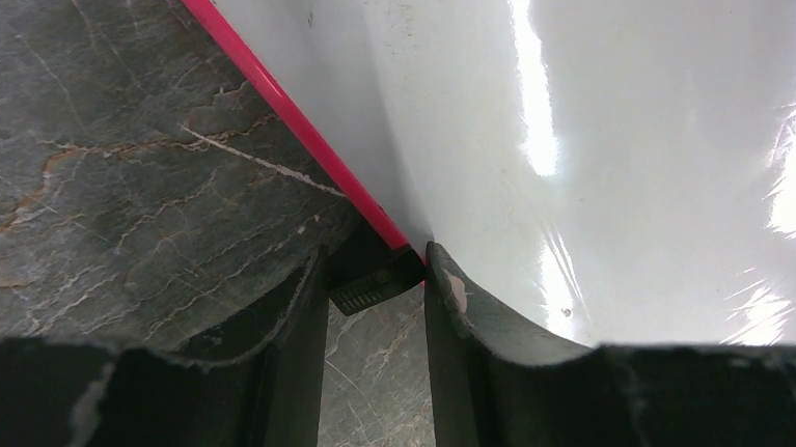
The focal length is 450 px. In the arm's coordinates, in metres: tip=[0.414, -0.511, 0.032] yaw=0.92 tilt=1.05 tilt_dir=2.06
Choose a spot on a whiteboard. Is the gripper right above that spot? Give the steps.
Whiteboard: at (608, 105)
Spot straight below the gripper: (365, 254)
Offset right in the image ≈ 0.089 m
Offset up in the image ≈ 0.056 m
Image right, in the arm's axes = (cos(yaw), sin(yaw)) = (cos(0.92), sin(0.92)) = (0.606, 0.796)
Image up, in the arm's axes = (-sin(yaw), cos(yaw)) = (-0.796, 0.606)
Move = offset right * image right + offset up * image up = 0.089 * (0.606, 0.796) + 0.056 * (-0.796, 0.606) = (0.009, 0.105) m
Target = tip + move = (0.414, -0.511) + (0.009, 0.105) = (0.423, -0.406) m
Length of the move = sqrt(0.009^2 + 0.105^2) = 0.105 m
Lined up (within 0.02 m)? 0.105 >= 0.02, so no
